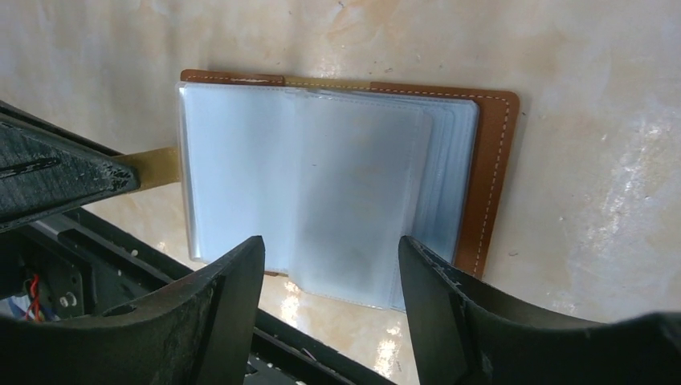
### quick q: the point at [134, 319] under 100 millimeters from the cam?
Yes.

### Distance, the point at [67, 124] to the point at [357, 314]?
It comes to 254 millimeters.

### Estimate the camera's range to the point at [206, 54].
Approximately 185 millimeters.

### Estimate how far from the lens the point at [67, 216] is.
About 309 millimeters from the camera.

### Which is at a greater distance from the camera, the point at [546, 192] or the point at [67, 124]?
The point at [67, 124] is the farther one.

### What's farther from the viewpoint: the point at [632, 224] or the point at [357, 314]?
The farther one is the point at [357, 314].

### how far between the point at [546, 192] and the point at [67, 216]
Straight line: 370 millimeters.

